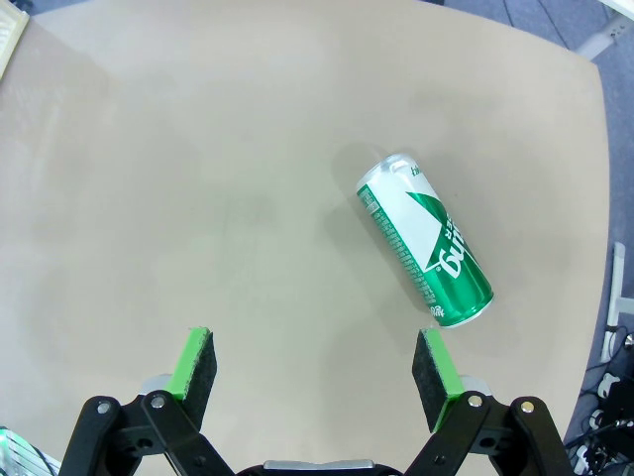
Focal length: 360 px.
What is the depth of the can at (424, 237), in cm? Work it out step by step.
True span: about 13.7 cm
Edges: (378, 164), (474, 318)
Apparent span = sqrt((474 - 378)^2 + (318 - 164)^2) = 181 px
Depth = focal length * true span / apparent span = 360 * 13.7 / 181 = 27.2 cm
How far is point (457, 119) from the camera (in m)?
0.303
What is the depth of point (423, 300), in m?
0.298
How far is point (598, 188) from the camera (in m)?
0.294
